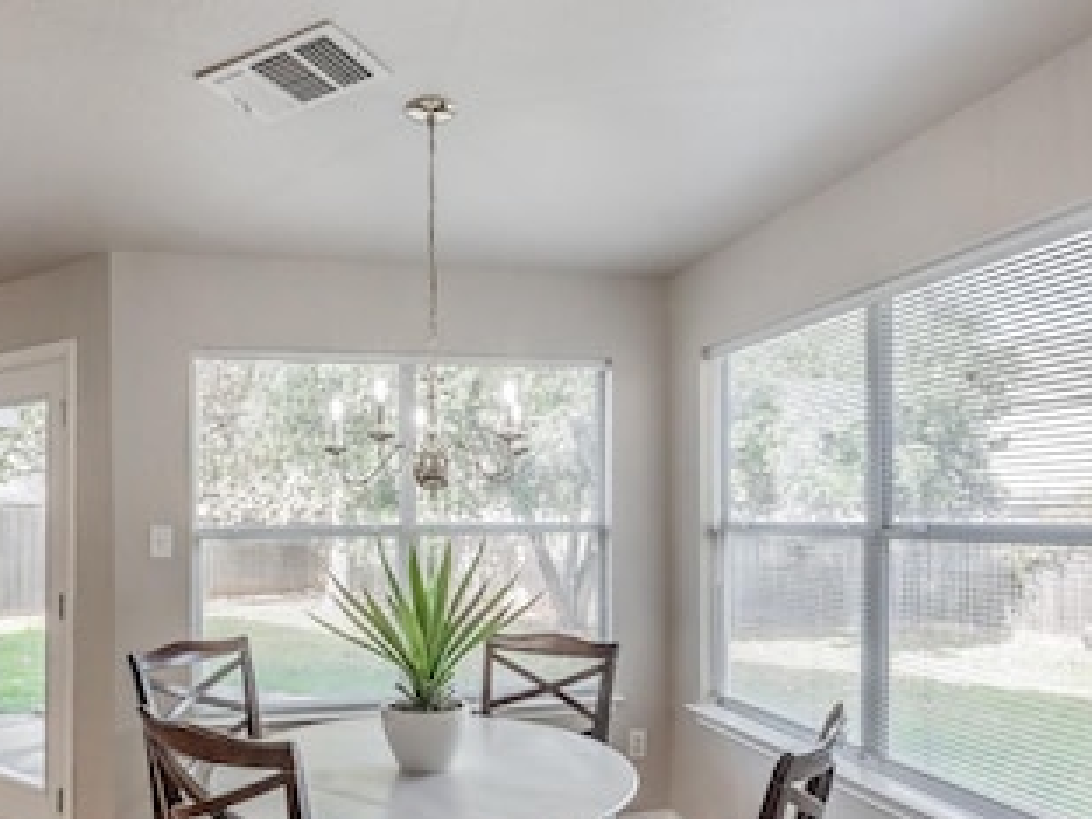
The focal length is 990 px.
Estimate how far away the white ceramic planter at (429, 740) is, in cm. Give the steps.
Edge pixels: (380, 718), (468, 718)
Physical span ≈ 21.2 cm
Span in the image = 468 - 380 = 88 px
Depth = focal length * physical span / span in the image = 990 * 21.2 / 88 = 238.5 cm
